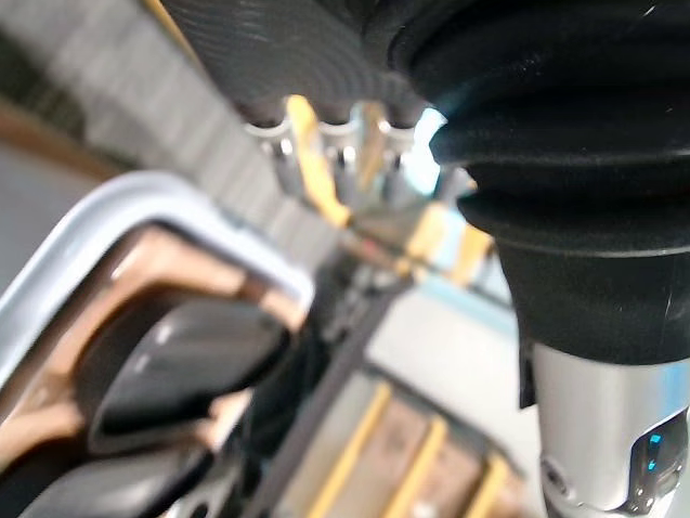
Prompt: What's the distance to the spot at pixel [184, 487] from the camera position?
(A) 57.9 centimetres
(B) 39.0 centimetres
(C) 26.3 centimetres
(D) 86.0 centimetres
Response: B

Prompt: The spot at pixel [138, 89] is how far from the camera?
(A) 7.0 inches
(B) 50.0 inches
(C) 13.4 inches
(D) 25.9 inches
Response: D

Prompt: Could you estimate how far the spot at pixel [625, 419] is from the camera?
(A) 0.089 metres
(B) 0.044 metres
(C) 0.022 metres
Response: A

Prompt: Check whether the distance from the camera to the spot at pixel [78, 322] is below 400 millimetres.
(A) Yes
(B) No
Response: A

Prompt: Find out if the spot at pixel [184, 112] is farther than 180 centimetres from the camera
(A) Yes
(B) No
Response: B

